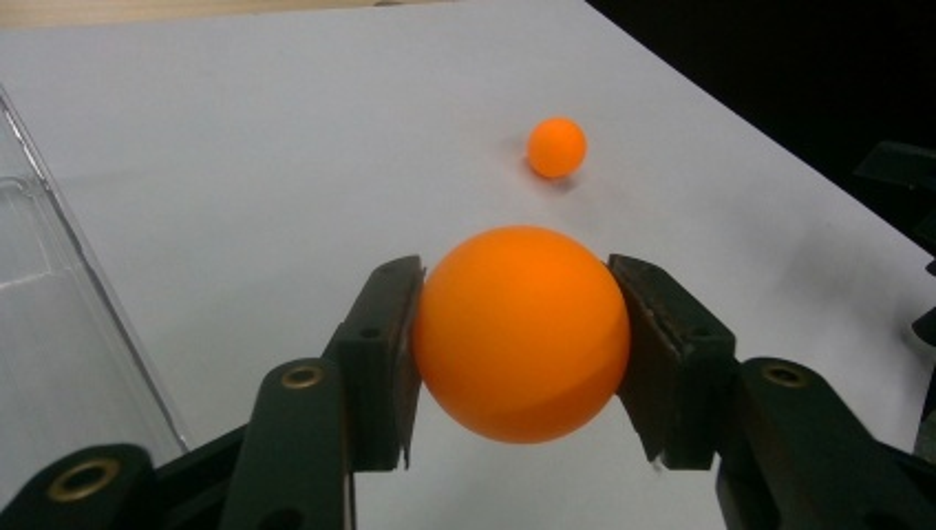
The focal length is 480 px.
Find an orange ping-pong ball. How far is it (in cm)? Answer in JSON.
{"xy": [522, 325], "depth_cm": 6.9}
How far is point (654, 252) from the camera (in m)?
0.323
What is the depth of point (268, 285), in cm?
22.0
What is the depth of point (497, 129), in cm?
35.6
